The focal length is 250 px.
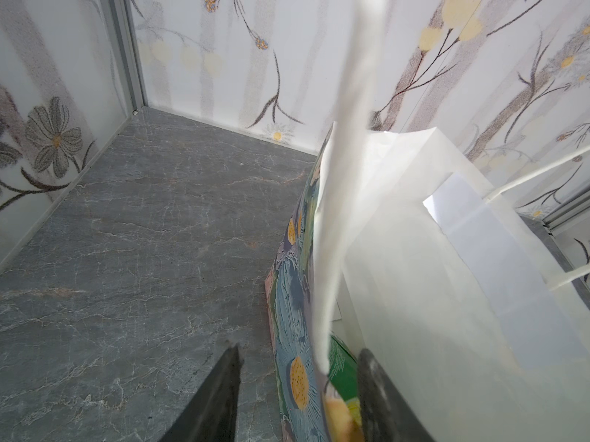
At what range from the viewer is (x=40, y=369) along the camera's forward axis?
0.841ft

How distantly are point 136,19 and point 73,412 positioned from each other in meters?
0.56

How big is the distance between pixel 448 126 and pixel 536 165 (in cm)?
30.0

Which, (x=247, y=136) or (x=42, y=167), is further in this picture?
(x=247, y=136)

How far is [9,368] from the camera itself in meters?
0.25

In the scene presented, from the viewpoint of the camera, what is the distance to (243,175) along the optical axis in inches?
19.38

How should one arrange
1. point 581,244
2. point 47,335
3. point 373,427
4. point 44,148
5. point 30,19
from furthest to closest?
point 581,244 > point 44,148 > point 30,19 > point 47,335 > point 373,427

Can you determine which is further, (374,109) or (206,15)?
(374,109)

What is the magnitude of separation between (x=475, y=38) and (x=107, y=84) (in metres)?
0.70

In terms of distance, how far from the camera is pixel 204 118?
582mm

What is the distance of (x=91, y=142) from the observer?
45.4cm

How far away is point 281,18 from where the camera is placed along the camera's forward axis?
444 mm

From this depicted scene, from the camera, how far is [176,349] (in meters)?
0.30

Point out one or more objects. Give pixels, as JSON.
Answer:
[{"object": "green packet", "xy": [340, 367]}]

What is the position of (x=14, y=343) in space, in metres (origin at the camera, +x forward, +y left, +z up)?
(0.263, 0.293, -0.119)

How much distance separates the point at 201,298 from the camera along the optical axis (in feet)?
1.11

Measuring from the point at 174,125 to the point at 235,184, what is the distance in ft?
0.63

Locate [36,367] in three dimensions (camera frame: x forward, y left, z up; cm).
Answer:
(25.7, 26.4, -14.0)
